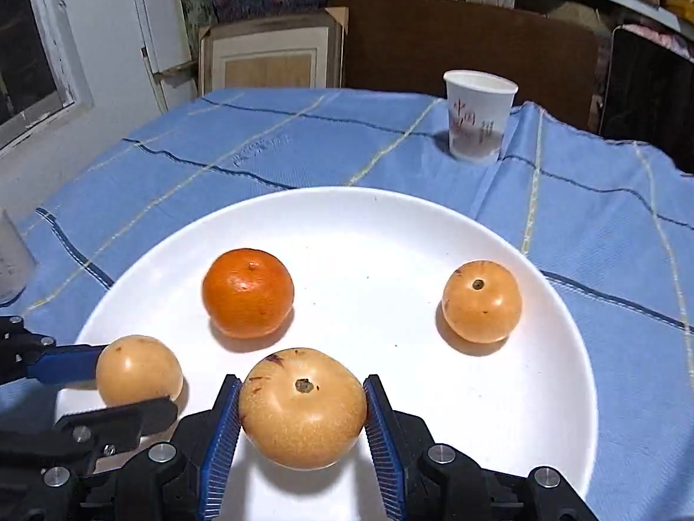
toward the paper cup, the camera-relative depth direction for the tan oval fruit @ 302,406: farther
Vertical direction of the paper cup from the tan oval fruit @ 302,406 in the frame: up
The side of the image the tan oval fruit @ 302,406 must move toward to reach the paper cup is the right.
